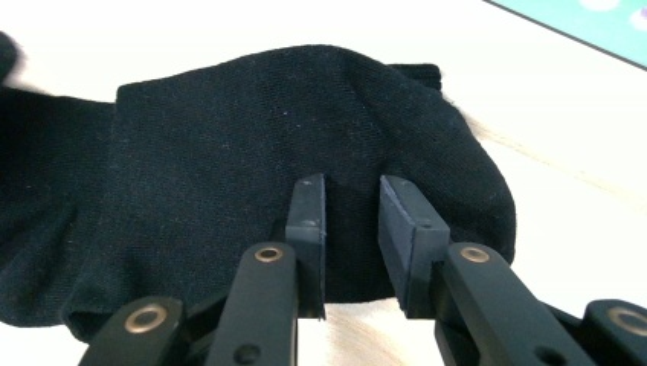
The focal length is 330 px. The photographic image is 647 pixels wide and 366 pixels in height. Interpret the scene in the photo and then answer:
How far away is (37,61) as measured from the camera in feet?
0.437

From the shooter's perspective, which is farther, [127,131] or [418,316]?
[127,131]

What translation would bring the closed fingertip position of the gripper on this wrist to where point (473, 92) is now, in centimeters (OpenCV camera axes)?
(4.5, -3.9, 0.5)

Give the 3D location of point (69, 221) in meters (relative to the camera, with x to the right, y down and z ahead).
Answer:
(-0.084, 0.013, 0.109)

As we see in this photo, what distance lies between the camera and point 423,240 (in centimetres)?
7.0

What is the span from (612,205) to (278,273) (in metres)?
0.117

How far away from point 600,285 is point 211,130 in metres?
0.136

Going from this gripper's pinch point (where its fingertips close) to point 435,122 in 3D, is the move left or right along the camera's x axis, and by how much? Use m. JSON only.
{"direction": "right", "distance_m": 0.023}

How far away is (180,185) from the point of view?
0.097 m

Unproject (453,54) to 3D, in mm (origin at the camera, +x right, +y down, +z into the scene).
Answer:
(47, -46, 119)

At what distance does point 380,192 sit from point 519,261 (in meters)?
0.060

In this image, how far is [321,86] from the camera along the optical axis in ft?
0.303

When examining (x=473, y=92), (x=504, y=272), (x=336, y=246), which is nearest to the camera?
(x=504, y=272)

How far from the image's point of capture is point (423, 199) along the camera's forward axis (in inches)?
3.25

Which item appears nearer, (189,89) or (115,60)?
(189,89)

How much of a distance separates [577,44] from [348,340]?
0.131 metres

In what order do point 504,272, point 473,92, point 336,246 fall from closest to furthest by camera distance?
point 504,272 → point 336,246 → point 473,92

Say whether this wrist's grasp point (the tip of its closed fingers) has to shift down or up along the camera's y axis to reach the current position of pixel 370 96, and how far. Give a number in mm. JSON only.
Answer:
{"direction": "up", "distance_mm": 30}

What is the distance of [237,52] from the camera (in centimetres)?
12.6

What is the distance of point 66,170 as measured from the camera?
111 millimetres

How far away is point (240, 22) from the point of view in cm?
12.6

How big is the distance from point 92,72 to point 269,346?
0.446ft

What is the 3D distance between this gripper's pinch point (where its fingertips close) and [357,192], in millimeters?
18

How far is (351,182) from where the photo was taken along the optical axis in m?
0.095

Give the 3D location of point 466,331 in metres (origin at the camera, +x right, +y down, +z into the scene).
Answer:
(0.028, 0.029, 0.065)

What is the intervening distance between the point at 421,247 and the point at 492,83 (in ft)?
0.255

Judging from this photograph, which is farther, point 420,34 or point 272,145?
point 420,34
